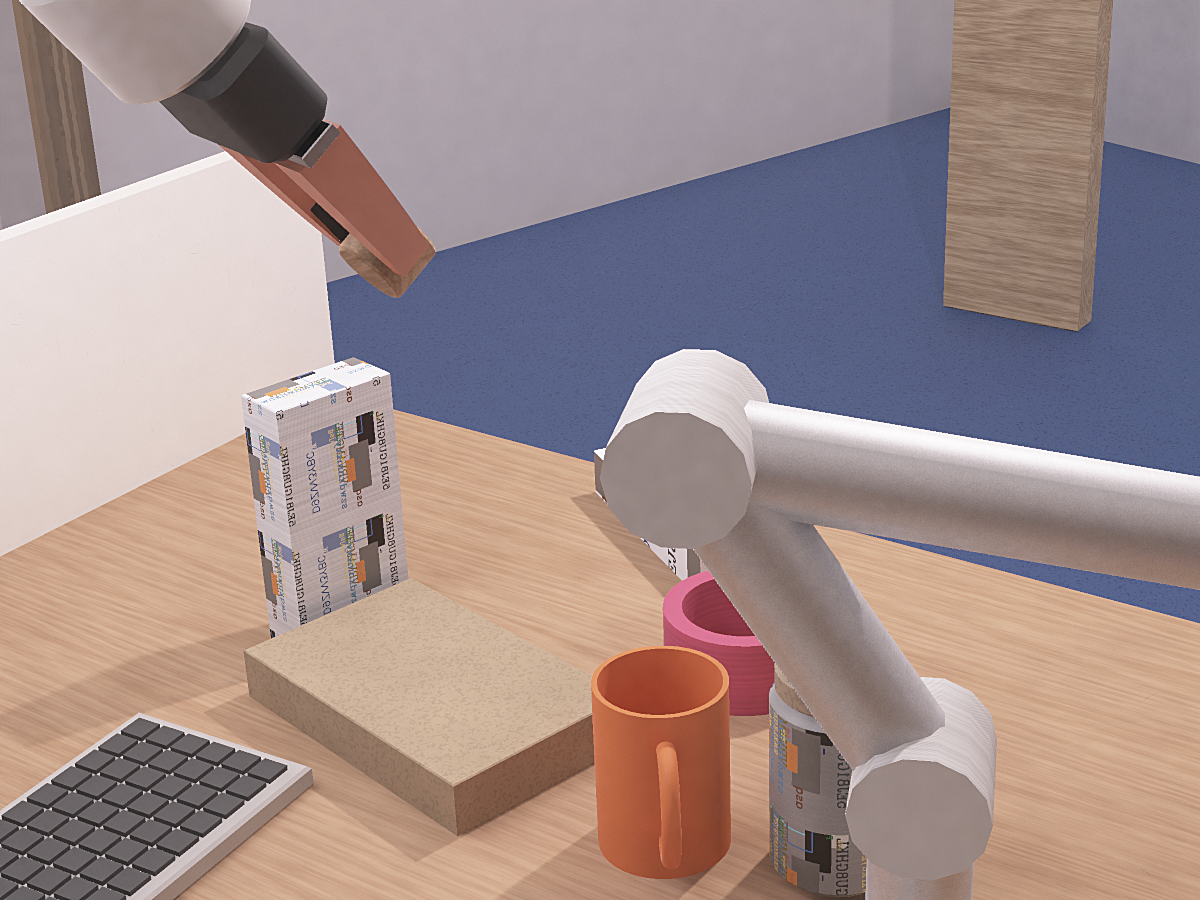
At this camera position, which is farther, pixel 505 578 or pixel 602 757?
pixel 505 578

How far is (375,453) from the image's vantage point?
124.8 cm

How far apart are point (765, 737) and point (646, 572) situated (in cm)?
21.8

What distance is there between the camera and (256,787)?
1106 millimetres

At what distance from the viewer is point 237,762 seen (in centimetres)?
112.9

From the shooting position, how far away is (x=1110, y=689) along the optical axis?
1196mm

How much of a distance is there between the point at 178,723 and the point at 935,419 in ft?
7.157

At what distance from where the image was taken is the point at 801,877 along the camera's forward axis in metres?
1.020

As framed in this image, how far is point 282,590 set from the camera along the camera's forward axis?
1.252 meters

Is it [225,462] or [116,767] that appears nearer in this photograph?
[116,767]

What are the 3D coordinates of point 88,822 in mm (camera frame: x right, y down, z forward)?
(-279, 203, 1085)

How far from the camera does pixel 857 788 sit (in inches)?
33.69

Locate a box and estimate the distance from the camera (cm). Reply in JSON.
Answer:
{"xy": [430, 702], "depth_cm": 114.8}

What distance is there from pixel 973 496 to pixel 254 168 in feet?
1.067

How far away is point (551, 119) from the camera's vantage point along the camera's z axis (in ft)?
13.638

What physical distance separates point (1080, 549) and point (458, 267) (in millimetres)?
3216

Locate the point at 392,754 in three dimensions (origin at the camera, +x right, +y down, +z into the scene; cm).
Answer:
(-11.6, 17.0, 111.1)

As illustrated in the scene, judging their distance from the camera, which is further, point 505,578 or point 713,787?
point 505,578
